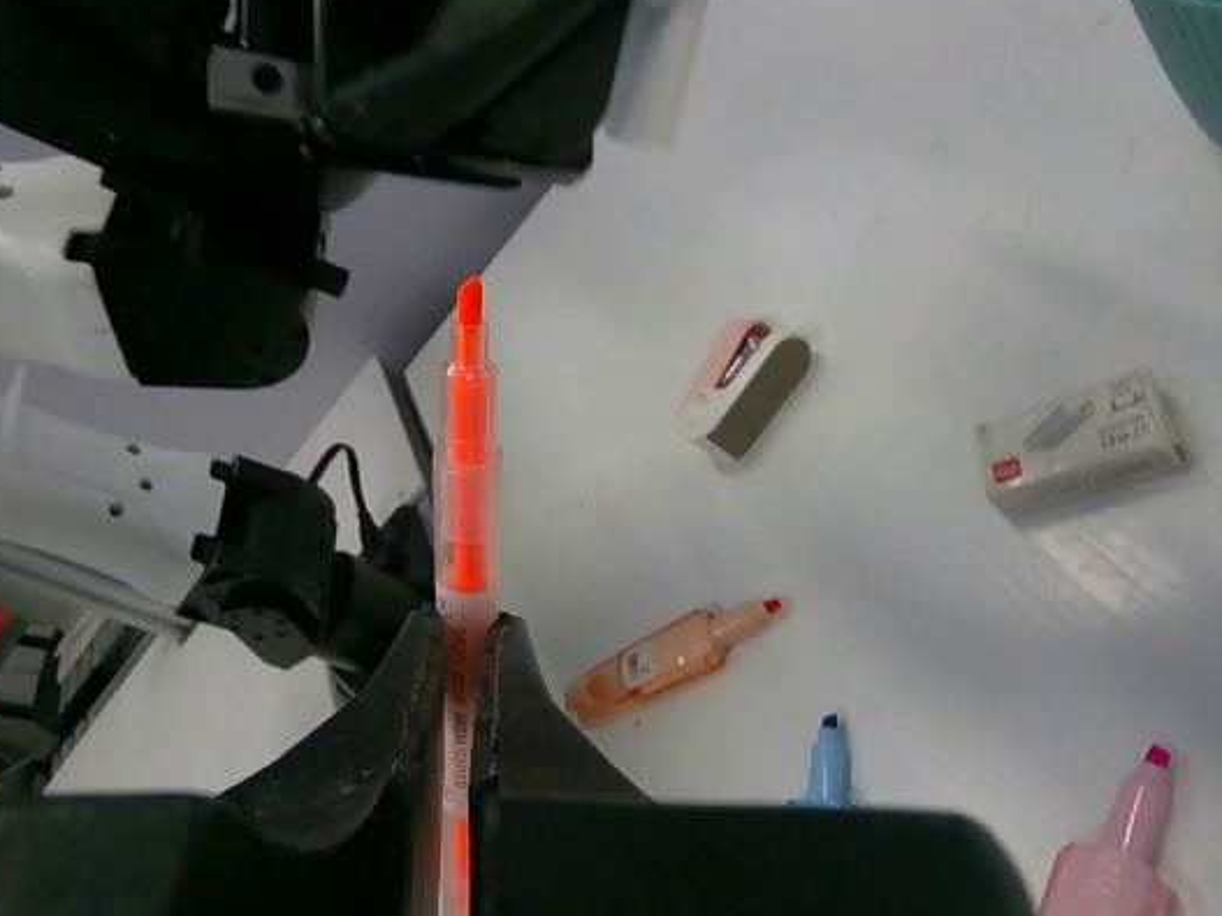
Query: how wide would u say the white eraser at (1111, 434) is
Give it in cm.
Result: Close to 3.2 cm.
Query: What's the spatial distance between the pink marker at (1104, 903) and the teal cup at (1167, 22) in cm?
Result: The distance is about 24.0 cm.
